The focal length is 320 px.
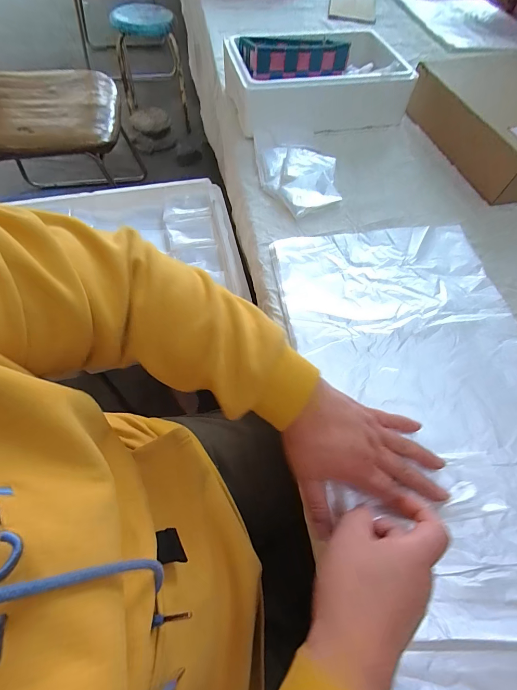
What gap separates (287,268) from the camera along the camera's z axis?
17.97 inches

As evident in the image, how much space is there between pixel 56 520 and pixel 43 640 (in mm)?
50

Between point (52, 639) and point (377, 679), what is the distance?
7.18 inches

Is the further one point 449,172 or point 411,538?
point 449,172

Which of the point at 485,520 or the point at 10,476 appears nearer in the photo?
the point at 10,476

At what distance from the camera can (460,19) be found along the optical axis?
89.8cm

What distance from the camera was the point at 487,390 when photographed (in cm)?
38.7

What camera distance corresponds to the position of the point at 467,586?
11.53 inches

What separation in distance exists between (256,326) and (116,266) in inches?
4.92

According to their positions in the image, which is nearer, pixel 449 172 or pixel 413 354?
pixel 413 354

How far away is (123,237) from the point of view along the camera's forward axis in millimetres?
271

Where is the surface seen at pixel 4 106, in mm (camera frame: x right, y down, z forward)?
(-738, -692, 939)

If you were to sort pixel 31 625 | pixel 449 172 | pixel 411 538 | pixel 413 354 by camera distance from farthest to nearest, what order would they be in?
pixel 449 172 → pixel 413 354 → pixel 411 538 → pixel 31 625

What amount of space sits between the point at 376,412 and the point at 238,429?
18.5cm

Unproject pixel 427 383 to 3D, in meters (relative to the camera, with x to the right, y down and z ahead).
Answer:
(0.202, 0.046, 0.387)

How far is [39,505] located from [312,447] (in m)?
0.212

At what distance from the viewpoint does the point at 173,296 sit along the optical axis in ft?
0.899

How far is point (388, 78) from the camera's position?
1.816ft

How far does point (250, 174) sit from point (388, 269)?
287 millimetres

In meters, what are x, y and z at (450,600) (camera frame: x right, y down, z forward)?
(0.171, 0.227, 0.287)

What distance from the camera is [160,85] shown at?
175.9 cm

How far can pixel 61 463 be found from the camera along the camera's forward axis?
0.633 feet

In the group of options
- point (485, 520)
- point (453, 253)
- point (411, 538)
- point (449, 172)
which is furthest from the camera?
point (449, 172)
